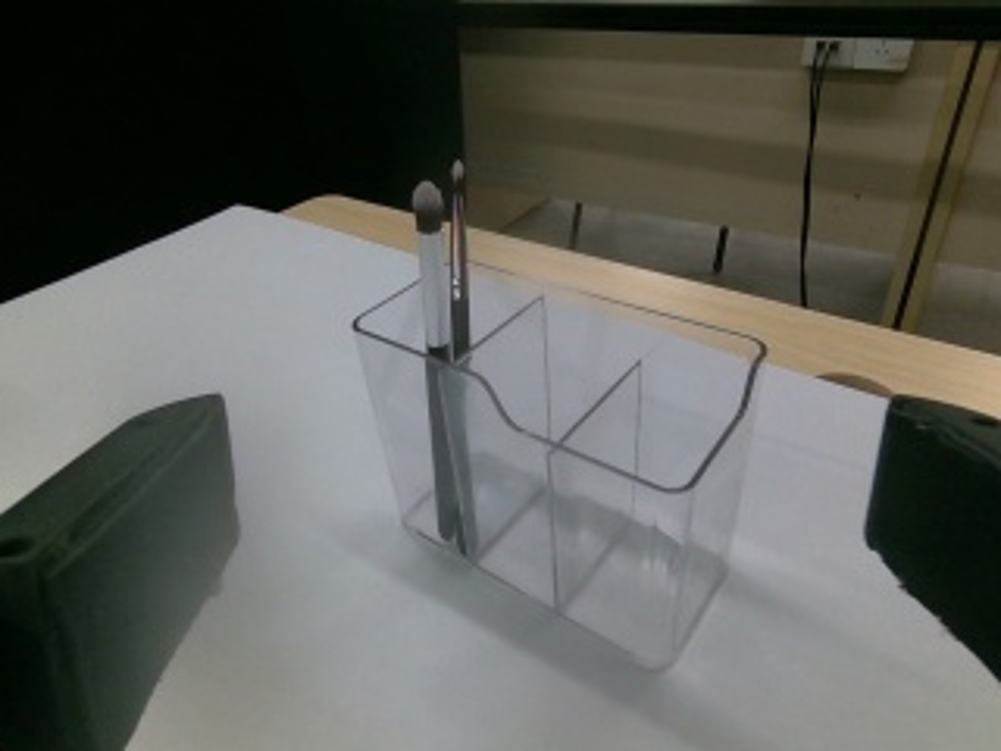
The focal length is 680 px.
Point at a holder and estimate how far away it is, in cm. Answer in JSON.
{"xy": [570, 483], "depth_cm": 20.4}
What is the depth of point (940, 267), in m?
1.377
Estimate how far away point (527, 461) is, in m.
0.212
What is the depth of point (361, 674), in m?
0.238
